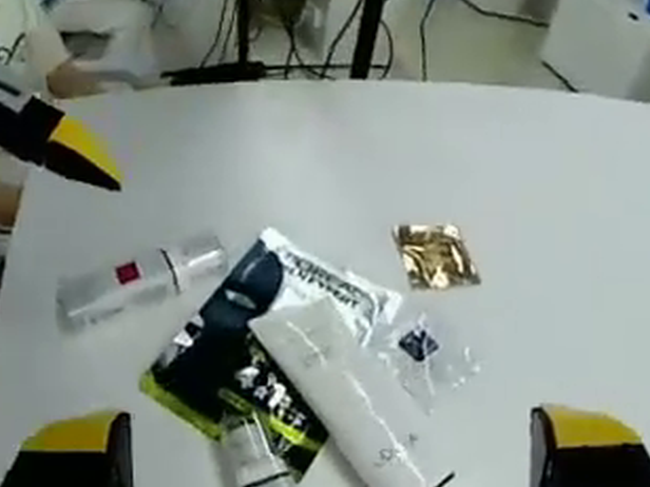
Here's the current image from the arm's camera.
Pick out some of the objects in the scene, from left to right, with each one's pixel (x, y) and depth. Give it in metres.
1. clear bottle: [153, 277], 0.283 m
2. black green packet: [214, 367], 0.270 m
3. clear plastic packet: [421, 351], 0.305 m
4. gold foil packet: [433, 256], 0.371 m

